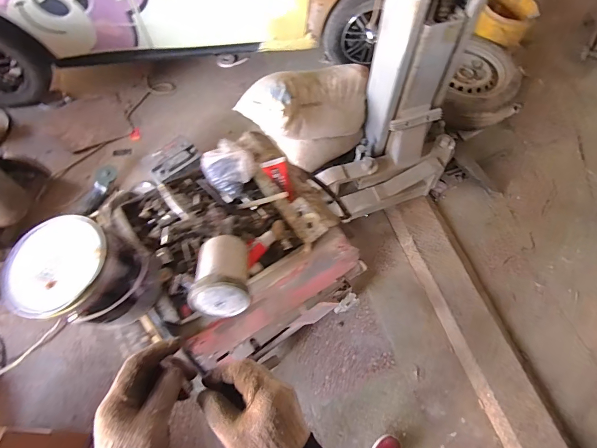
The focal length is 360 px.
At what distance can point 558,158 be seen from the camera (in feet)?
6.243

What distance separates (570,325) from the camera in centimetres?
149.7

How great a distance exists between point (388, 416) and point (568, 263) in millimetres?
1119

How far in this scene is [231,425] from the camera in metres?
0.381

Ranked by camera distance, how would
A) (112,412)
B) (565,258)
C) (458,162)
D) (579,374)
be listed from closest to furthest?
(112,412)
(579,374)
(565,258)
(458,162)

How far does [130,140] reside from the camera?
2.024 metres

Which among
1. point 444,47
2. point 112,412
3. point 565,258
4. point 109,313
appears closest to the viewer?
point 112,412

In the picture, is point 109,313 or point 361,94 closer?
point 109,313

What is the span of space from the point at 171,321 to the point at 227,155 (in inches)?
14.38

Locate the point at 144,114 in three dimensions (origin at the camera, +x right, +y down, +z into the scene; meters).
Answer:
(-0.871, -0.623, 2.106)

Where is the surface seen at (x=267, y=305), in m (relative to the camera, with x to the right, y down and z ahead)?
(-0.072, 0.194, 0.861)

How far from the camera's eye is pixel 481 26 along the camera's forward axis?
2049mm

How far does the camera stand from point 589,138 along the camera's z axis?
1.956 m

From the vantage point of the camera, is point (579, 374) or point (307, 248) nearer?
point (307, 248)

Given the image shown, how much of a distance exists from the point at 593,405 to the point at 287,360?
1239 mm

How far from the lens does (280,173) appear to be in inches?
32.22

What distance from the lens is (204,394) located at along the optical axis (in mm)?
408

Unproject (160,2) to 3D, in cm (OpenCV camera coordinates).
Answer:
(-65.8, -106.2, 176.3)

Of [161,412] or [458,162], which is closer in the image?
[161,412]

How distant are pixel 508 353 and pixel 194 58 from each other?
218.8 cm

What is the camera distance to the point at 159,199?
80.7cm

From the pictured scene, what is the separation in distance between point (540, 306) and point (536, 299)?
32 millimetres

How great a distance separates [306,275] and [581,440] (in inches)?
53.67
